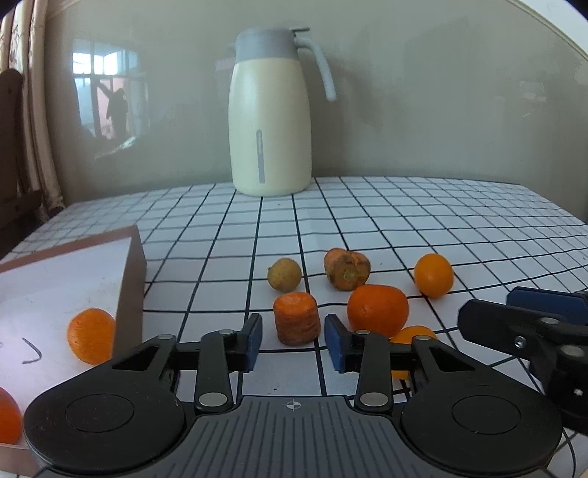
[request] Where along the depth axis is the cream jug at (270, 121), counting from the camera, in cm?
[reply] 36.3
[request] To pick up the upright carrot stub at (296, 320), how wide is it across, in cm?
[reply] 2.7
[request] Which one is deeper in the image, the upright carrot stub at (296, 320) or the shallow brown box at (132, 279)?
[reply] shallow brown box
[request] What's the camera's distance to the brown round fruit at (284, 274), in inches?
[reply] 8.2
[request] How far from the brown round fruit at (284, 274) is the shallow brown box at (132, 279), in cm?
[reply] 11.9
